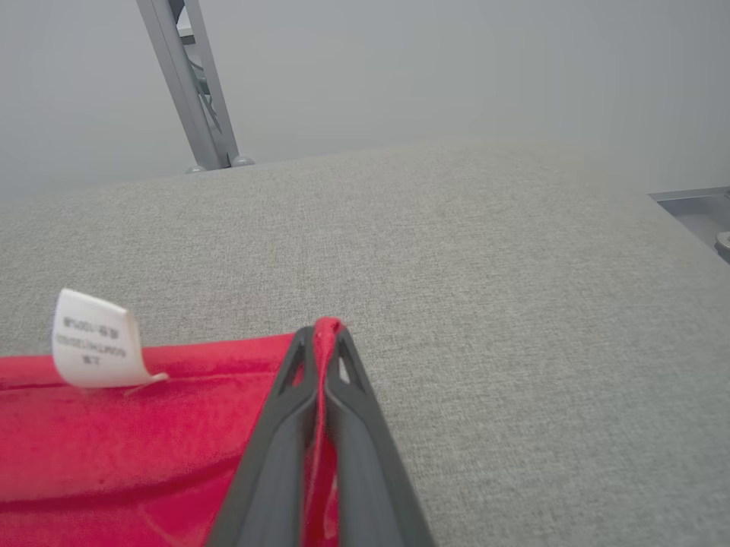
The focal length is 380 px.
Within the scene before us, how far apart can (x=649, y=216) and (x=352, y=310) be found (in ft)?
0.657

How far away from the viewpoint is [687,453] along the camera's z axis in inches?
5.45

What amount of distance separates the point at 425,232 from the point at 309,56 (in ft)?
1.356

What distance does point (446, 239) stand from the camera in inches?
8.68

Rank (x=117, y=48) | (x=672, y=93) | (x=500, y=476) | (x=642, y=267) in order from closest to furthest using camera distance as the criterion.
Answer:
(x=500, y=476) < (x=642, y=267) < (x=117, y=48) < (x=672, y=93)

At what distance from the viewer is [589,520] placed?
0.120 meters

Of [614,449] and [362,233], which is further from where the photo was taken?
[362,233]

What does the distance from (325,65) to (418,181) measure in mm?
350

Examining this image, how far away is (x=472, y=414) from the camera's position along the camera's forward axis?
14.4 centimetres

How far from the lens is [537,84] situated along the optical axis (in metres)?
0.592

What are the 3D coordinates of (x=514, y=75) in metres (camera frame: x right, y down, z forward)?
(0.210, -0.281, 0.578)

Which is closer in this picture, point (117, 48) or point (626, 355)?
point (626, 355)

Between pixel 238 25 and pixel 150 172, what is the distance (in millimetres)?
251

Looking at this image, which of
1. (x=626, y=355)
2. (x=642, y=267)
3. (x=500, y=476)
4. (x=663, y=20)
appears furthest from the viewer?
(x=663, y=20)

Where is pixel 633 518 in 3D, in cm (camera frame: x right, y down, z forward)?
(8.6, 7.9, 12.2)

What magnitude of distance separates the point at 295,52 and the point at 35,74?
348mm

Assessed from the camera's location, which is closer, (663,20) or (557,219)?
(557,219)

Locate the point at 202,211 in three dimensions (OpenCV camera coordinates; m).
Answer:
(-0.113, -0.043, 0.251)

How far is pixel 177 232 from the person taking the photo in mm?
230

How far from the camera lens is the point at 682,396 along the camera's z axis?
0.509 feet

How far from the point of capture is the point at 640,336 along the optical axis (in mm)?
176

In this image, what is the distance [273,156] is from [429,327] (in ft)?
1.666

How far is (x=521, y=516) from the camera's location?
11.9 cm
